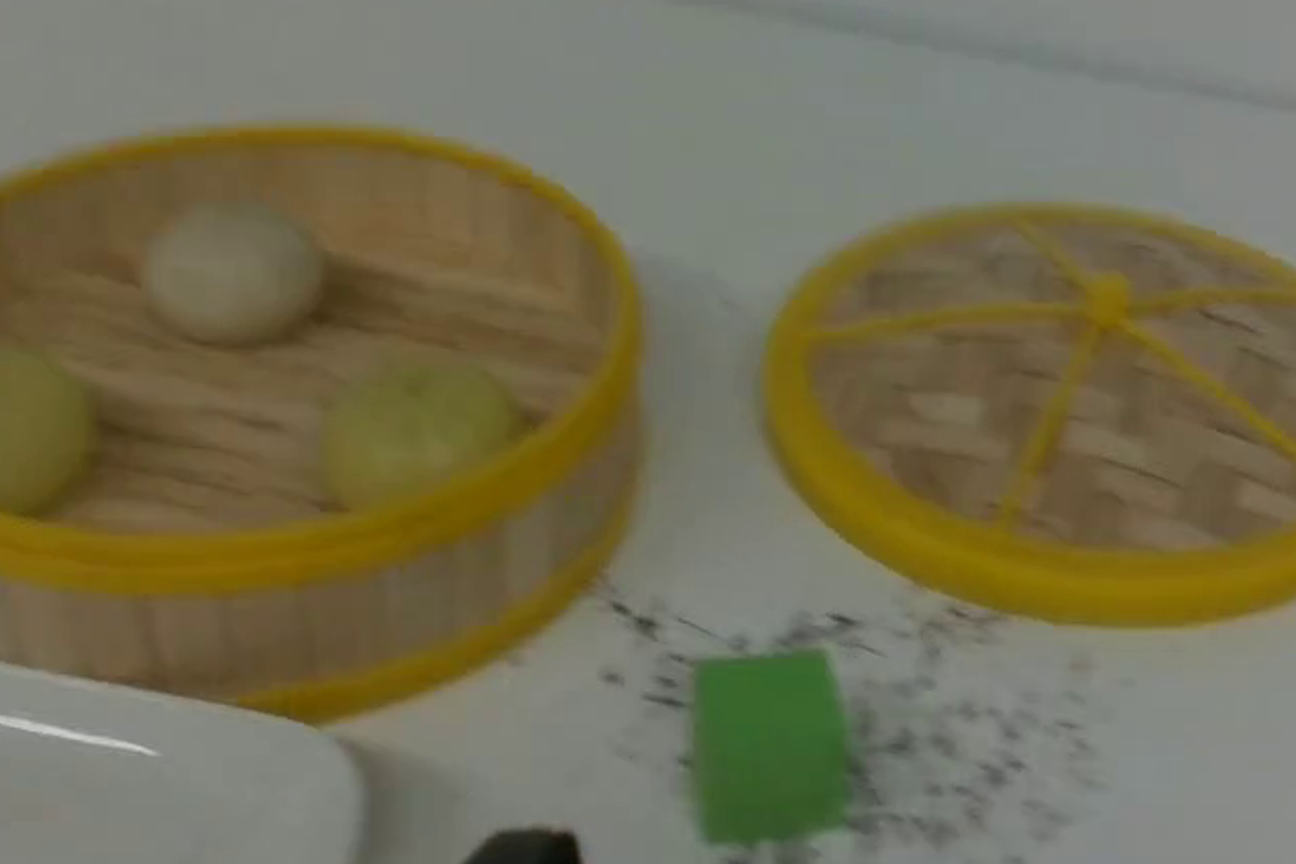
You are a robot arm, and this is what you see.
[request] Say the basket at pixel (192, 585) is blown rightward. Does it drift toward the middle or the edge of the image?
[reply] The middle.
[request] If someone wrote a plus sign in front of their answer for the length of the basket at pixel (192, 585) minus the length of the green cube at pixel (771, 728), did they err?
[reply] No.
[request] In a largest-first ranking, would it be wrong to place the basket at pixel (192, 585) ahead of the green cube at pixel (771, 728)?
[reply] No.
[request] If every pixel's y were replaced by height minus y, which side would the lid land on, left or right?
[reply] Right.
[request] If this picture were rotated 90 degrees counterclockwise, which of the lid or the green cube at pixel (771, 728) would be further left?
[reply] The lid.
[request] If the green cube at pixel (771, 728) slid steadily leftward across the picture while the lid stayed put, would their side-to-side gap shrink at first?
[reply] No.
